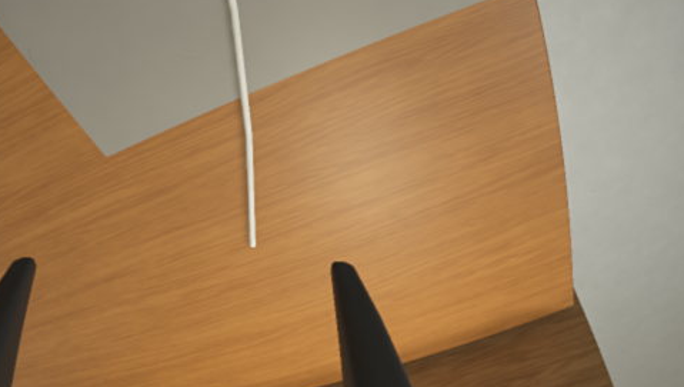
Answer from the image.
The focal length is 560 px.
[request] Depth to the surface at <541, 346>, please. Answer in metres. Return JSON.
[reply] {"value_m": 0.586}
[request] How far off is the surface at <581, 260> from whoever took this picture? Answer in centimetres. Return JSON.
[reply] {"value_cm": 171.8}
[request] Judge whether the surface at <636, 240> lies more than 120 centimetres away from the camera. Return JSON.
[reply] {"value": true}
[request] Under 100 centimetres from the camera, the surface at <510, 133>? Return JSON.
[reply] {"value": true}
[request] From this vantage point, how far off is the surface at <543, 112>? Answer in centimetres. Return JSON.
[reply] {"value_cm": 40.0}
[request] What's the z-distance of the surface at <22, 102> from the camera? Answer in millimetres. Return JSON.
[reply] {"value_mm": 331}
